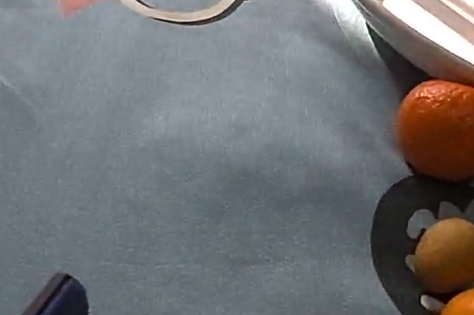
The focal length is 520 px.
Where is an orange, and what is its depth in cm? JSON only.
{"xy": [452, 125], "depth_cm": 19.3}
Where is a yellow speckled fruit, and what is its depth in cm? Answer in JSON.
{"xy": [448, 258], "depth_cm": 16.6}
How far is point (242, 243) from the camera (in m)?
0.181
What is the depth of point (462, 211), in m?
0.200
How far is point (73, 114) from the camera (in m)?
0.211
